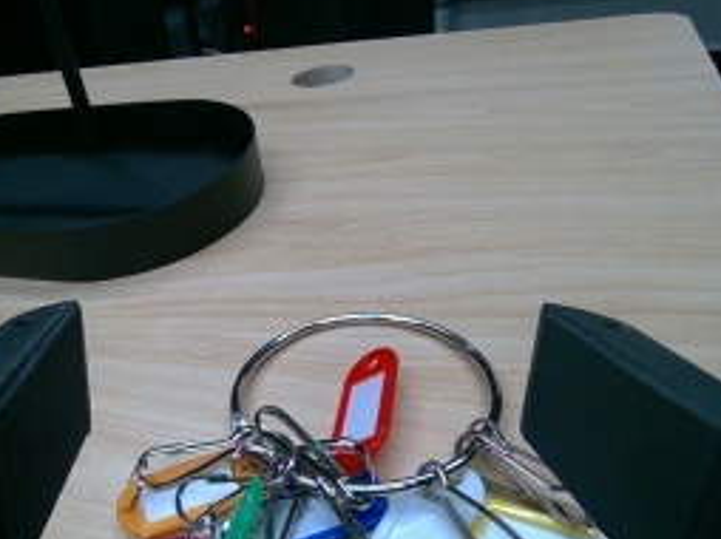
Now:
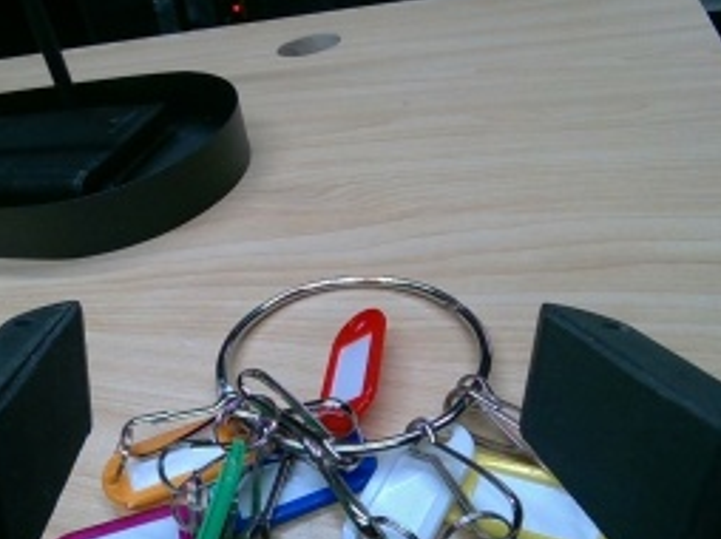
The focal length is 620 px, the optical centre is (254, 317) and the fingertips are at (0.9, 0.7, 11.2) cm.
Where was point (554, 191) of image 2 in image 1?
[564, 235]
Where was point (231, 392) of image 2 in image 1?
[246, 426]
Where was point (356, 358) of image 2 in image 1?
[368, 397]
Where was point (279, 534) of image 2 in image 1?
out of view
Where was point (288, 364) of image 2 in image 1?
[300, 399]
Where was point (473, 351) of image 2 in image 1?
[483, 394]
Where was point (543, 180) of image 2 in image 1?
[553, 223]
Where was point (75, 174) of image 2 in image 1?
[91, 197]
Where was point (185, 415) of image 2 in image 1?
[201, 447]
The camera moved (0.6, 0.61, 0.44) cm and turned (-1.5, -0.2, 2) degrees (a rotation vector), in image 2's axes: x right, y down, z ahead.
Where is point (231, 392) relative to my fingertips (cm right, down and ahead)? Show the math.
Match in image 1: (246, 426)
Lens distortion: small
Without the rotation = (246, 426) rotated by (1.5, 0.2, -2) degrees = (252, 410)
Disparity in x = 252 - 231 = 21 px
Pixels from centre = 252 - 254 = -2 px
Depth = (focal length × move right - pixels from centre × move ahead) / disparity = (620 × 0.6 - (-2) × 0.44) / 21 = (372 - (-0.88)) / 21 = 372.88 / 21 = 17.8 cm
Right of the camera = (x - centre x) × depth / focal length = (231 - 254) × 17.8 / 620 = -0.7 cm
Down from the camera = (y - centre y) × depth / focal length = (392 - 317) × 17.8 / 620 = 2.2 cm
Offset = (right, down, depth) - fingertips = (-0.7, 2.2, 17.8) - (0.9, 0.7, 11.2) = (-1.6, 1.5, 6.6) cm
If I closed now, would that point be between the fingertips? no
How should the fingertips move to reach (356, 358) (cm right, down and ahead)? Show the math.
Match in image 1: (368, 397)
Lens distortion: small
Without the rotation = (368, 397) rotated by (1.5, 0.2, -2) degrees = (372, 377)
Disparity in y = 377 - 358 = 19 px
Pixels from centre = 377 - 317 = 60 px
Depth = (focal length × move down - pixels from centre × move ahead) / disparity = (620 × 0.61 - 60 × 0.44) / 19 = (378.2 - 26.4) / 19 = 351.8 / 19 = 18.5 cm
Right of the camera = (x - centre x) × depth / focal length = (356 - 254) × 18.5 / 620 = 3.0 cm
Down from the camera = (y - centre y) × depth / focal length = (358 - 317) × 18.5 / 620 = 1.2 cm
Offset = (right, down, depth) - fingertips = (3.0, 1.2, 18.5) - (0.9, 0.7, 11.2) = (2.1, 0.5, 7.3) cm
If I closed now, would that point be between the fingertips? no
